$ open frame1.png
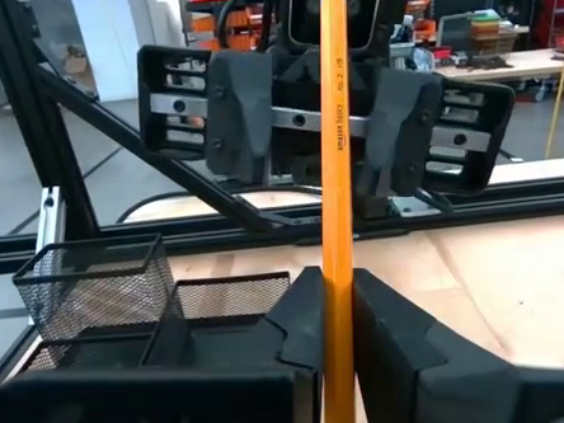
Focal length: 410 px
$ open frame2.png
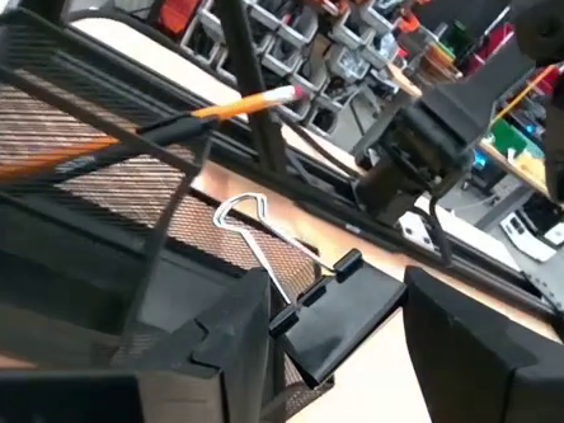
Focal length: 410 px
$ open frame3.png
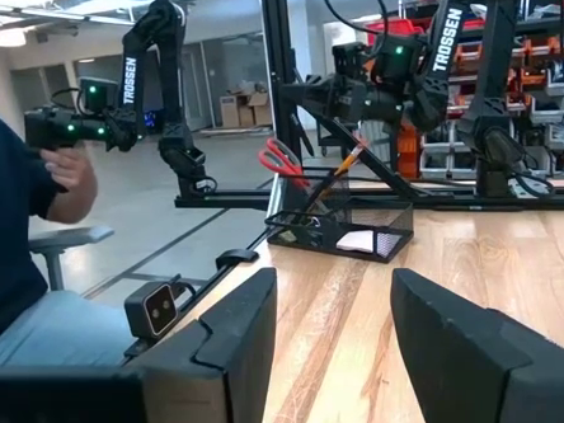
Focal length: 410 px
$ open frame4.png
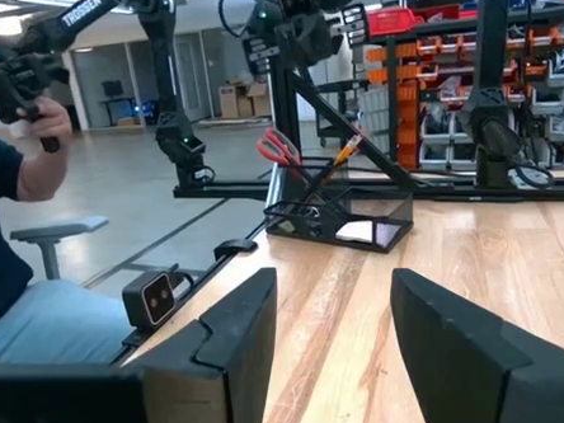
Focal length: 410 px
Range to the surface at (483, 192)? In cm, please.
67.7cm
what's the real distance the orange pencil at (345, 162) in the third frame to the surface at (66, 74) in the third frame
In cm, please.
526.5cm
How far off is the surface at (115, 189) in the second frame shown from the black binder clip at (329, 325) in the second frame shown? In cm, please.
15.4cm
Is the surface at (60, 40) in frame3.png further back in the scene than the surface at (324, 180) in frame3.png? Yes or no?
Yes
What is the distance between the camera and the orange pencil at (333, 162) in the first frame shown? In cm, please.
10.3cm
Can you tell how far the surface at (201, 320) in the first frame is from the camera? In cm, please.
38.6cm
